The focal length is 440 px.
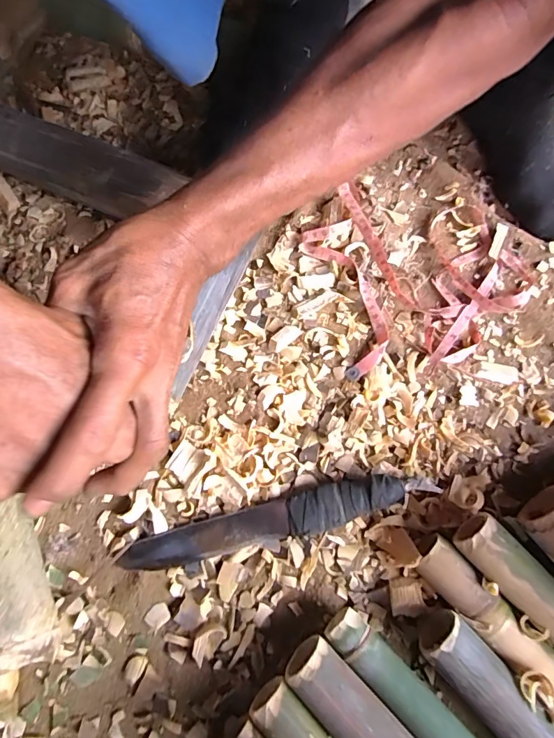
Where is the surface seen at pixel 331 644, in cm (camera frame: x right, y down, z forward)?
(4.4, 21.9, 34.8)

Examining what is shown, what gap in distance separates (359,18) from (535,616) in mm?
431

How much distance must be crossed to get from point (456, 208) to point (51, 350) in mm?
445

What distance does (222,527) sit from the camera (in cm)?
39.1

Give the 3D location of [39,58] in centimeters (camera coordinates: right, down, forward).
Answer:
(-30.6, -39.9, 56.3)

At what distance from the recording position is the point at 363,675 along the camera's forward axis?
0.336m

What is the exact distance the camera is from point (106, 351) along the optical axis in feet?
0.752

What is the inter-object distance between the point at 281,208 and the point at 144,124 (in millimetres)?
350

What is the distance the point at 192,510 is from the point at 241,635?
111 millimetres

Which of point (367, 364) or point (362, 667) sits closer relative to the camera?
point (362, 667)

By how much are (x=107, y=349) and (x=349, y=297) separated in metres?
0.285

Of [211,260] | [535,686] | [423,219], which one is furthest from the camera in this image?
[423,219]

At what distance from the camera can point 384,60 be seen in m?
0.240

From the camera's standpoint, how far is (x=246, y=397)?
43.1 cm

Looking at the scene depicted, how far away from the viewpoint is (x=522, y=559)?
1.121 feet

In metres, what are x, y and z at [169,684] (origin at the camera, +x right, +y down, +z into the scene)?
(-0.089, 0.263, 0.364)

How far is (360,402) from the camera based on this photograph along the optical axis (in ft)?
1.399

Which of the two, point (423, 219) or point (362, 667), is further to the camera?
point (423, 219)

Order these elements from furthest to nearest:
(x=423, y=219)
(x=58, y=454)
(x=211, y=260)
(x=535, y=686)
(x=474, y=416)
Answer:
(x=423, y=219), (x=474, y=416), (x=535, y=686), (x=211, y=260), (x=58, y=454)

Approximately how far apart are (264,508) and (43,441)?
0.221 m

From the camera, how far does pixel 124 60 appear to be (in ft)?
1.812

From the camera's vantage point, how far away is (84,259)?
247 millimetres

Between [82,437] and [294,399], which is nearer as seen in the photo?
[82,437]
